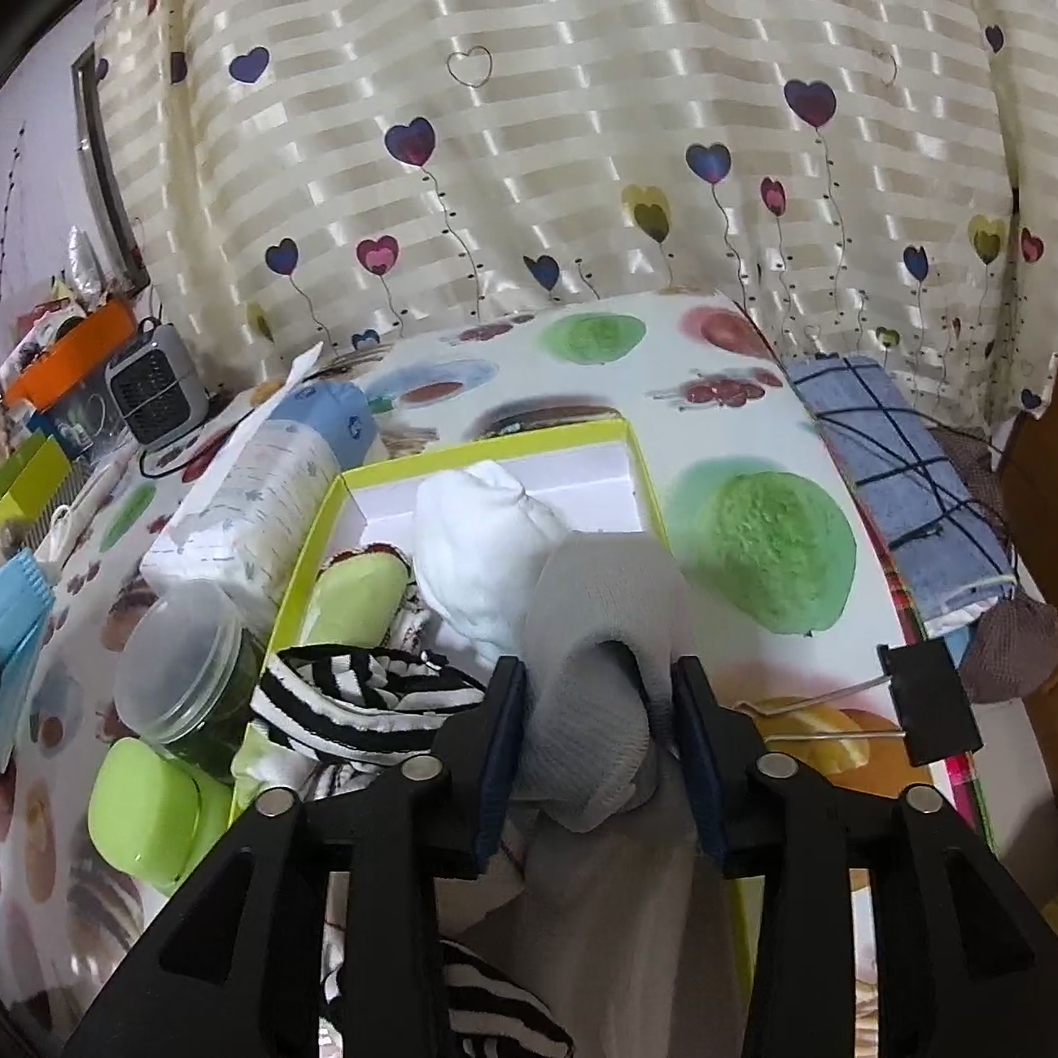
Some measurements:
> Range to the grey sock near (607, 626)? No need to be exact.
roughly 4 inches
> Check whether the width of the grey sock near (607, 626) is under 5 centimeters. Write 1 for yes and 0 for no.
1
